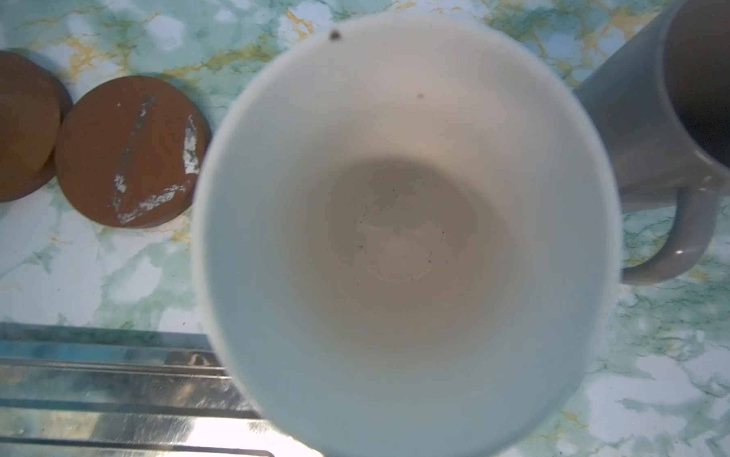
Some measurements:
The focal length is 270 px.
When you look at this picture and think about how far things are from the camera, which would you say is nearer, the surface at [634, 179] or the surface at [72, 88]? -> surface at [634, 179]
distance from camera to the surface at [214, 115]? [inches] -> 9.0
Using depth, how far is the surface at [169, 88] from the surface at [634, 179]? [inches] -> 11.9
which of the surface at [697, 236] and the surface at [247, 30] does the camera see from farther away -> surface at [247, 30]
